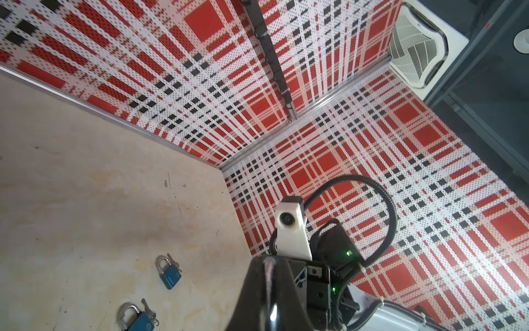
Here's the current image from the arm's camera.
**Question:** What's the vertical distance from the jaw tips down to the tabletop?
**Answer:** Approximately 33.3 cm.

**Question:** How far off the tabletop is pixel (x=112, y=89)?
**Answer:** Approximately 3.8 cm.

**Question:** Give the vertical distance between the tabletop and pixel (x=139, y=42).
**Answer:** Approximately 18.6 cm.

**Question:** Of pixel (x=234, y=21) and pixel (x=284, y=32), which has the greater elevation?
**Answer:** Pixel (x=284, y=32).

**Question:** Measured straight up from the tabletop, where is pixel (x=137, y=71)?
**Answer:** Approximately 12.4 cm.

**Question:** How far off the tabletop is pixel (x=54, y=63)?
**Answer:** Approximately 2.5 cm.

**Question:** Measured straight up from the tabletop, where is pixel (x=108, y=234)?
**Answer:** Approximately 0.0 cm.

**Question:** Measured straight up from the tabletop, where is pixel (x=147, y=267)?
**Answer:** Approximately 0.0 cm.

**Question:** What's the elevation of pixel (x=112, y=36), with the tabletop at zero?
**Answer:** Approximately 15.6 cm.

